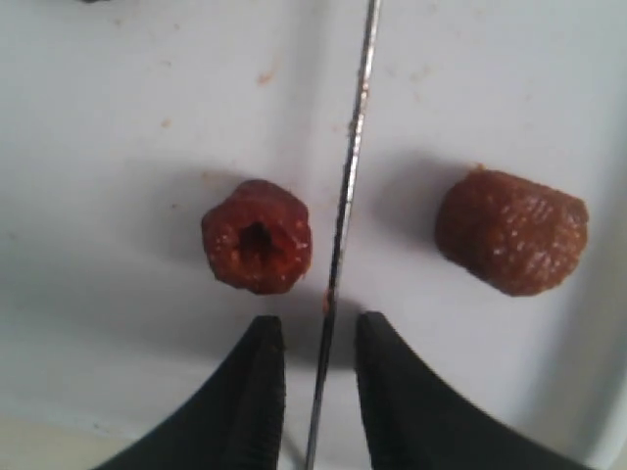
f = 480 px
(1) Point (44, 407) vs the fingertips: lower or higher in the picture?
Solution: In the picture, point (44, 407) appears lower than the fingertips.
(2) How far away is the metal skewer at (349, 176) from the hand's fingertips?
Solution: The gap is 4.4 centimeters.
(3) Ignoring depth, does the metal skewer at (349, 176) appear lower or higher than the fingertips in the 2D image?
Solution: The metal skewer at (349, 176) is higher in the 2D image.
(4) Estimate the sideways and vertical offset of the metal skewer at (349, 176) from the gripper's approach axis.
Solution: Shift 0.8 centimeters to the right and 4.2 centimeters up.
